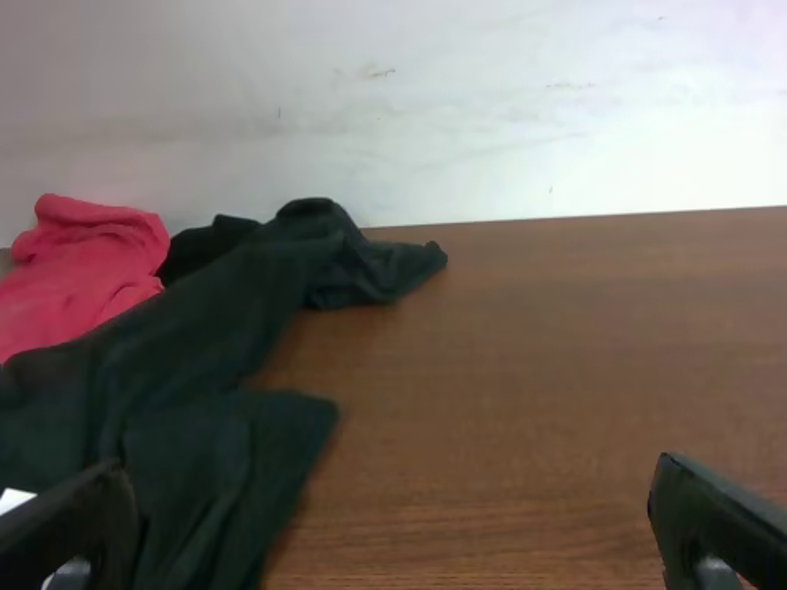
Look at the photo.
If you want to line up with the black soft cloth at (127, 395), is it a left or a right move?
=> Left, that's it.
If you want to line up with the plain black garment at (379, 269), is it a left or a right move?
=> Left, that's it.
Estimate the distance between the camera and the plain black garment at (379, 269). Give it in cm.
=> Maybe 47.7 cm.
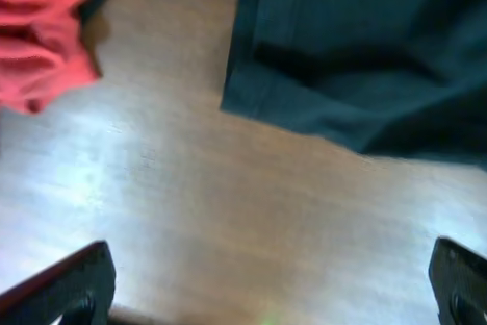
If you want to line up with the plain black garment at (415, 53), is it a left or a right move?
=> Right, that's it.
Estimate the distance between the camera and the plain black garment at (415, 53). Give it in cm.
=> Maybe 19.3 cm.
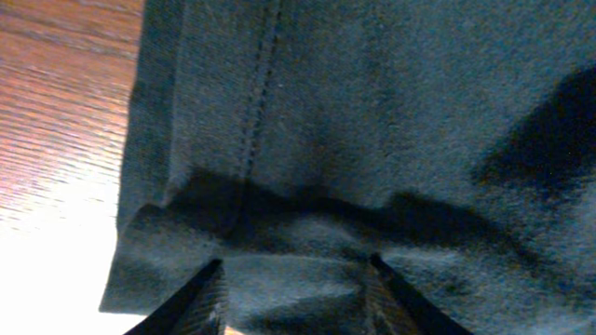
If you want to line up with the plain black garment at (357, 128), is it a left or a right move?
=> Right, that's it.
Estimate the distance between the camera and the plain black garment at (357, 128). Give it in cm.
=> Maybe 8.6 cm.
